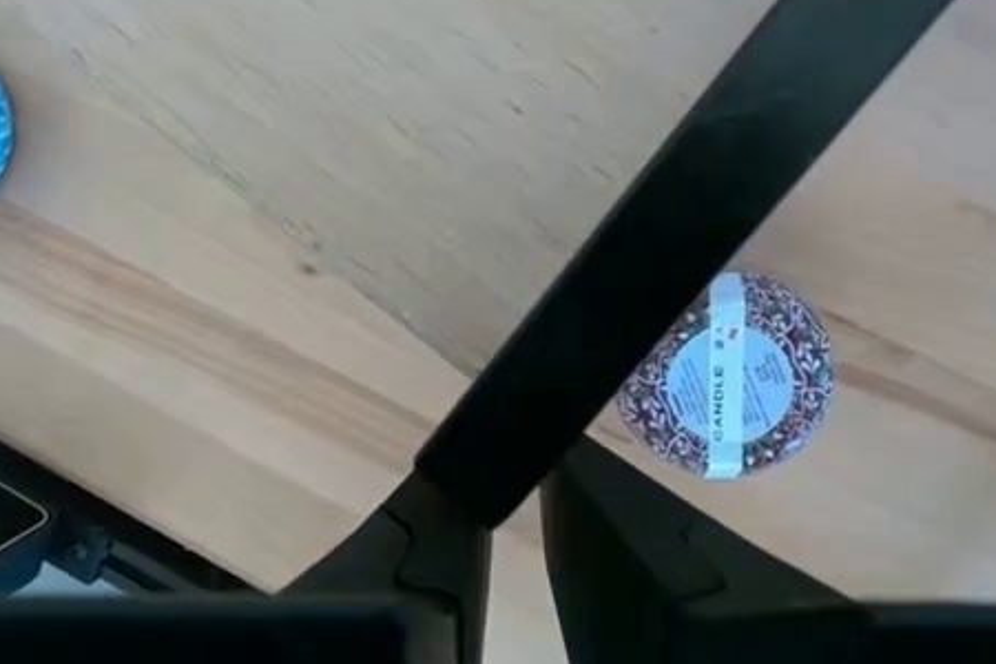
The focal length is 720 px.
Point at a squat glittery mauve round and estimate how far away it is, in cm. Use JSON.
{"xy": [676, 399], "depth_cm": 19.3}
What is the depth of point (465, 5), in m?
0.233
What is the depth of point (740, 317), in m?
0.188
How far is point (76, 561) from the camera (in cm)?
28.4
